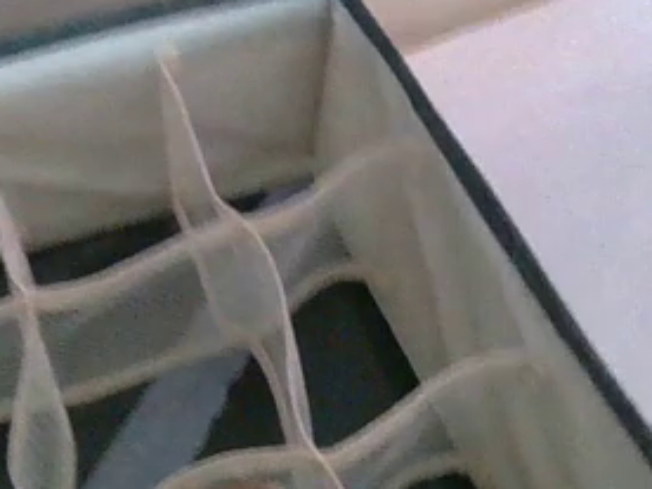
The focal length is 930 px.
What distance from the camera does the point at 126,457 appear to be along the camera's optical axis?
302 mm

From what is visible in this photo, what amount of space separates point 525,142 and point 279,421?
0.174 m

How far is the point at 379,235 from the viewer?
318 millimetres

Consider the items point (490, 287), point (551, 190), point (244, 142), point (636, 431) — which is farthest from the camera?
point (551, 190)

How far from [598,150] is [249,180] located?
0.156 metres

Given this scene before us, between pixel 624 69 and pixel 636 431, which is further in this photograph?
pixel 624 69

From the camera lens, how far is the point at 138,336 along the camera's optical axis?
305 millimetres

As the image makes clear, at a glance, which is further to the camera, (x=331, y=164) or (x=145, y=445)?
(x=331, y=164)

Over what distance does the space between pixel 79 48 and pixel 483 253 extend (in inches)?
5.60

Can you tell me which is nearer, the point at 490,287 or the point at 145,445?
the point at 490,287

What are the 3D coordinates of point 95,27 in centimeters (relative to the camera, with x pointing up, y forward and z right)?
(7.0, 29.2, -7.5)

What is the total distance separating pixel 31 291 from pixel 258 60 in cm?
10.8

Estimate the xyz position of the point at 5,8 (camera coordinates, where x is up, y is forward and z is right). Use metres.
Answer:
(0.084, 0.317, -0.114)

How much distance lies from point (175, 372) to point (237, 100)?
0.315 ft

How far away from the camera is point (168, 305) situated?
11.99 inches

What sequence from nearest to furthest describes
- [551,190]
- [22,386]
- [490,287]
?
[490,287] → [22,386] → [551,190]

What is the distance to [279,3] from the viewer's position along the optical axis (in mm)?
308

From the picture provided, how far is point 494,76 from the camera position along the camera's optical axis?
43.3 cm

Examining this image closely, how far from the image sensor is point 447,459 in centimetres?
30.3

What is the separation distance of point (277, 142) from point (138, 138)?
57 mm

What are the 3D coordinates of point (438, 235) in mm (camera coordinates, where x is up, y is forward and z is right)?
(3, 280, 33)

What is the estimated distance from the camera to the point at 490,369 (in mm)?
255

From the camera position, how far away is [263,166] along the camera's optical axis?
0.351 metres
